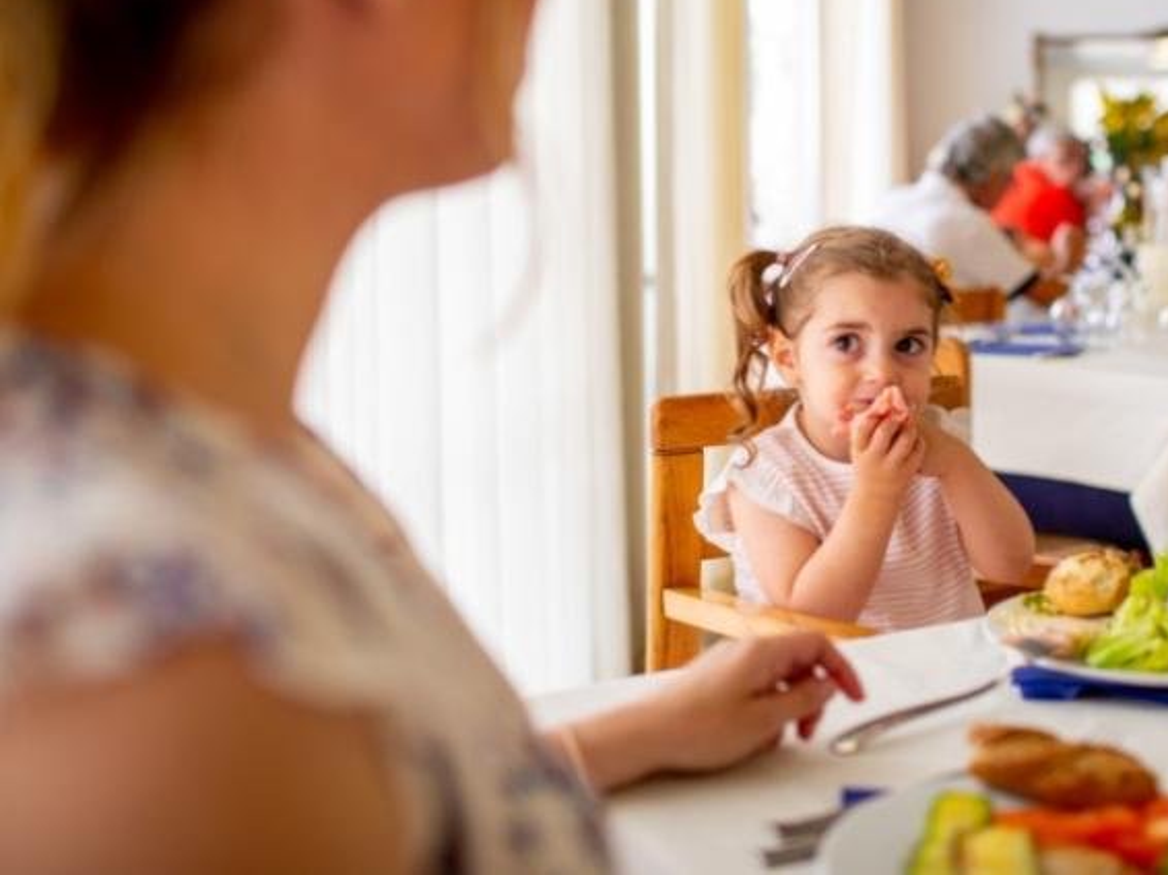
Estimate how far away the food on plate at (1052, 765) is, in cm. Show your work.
Endpoints: (972, 746), (1159, 792)
True size ~ 10.7 cm
Size in the image = sqrt((1159 - 972)**2 + (792 - 746)**2) = 193 px
Focal length ~ 1510 px
Distance from the camera = focal length * true size / size in the image = 1510 * 10.7 / 193 = 83.7 cm
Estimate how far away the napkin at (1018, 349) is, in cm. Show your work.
Endpoints: (969, 348), (1081, 348)
True size ~ 24.7 cm
Size in the image = 1081 - 969 = 112 px
Distance from the camera = focal length * true size / size in the image = 1510 * 24.7 / 112 = 333.0 cm
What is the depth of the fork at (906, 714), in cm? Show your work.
Endpoints: (830, 751), (1004, 675)
True size ~ 12.4 cm
Size in the image = sqrt((1004 - 830)**2 + (751 - 675)**2) = 190 px
Distance from the camera = focal length * true size / size in the image = 1510 * 12.4 / 190 = 98.5 cm
